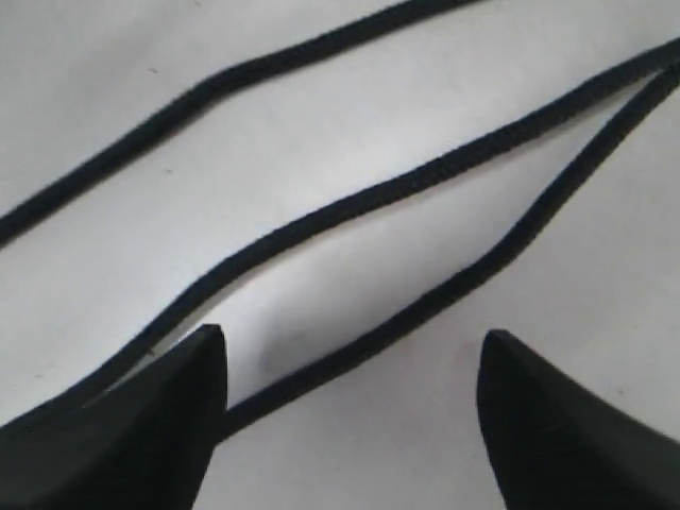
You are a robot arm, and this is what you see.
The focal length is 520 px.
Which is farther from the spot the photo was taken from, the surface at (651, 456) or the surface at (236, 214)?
the surface at (236, 214)
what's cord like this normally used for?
It's normally used for tying, lacing or fastening things.
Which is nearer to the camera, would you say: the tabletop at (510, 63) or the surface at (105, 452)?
the surface at (105, 452)
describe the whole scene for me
Lengths of black cord run diagonally across a whitish surface with a few small dark specks on it, and two of them come together near the right edge. Two dark, blurry gripper fingers reach in from the bottom left and bottom right. Nothing appears to be clamped between the fingers.
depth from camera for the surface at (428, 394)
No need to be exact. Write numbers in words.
fifteen centimetres
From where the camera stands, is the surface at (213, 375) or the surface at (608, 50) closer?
the surface at (213, 375)
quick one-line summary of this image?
A wrist-camera view of black cord laid across a pale surface, with two dark gripper fingers at the bottom edge.
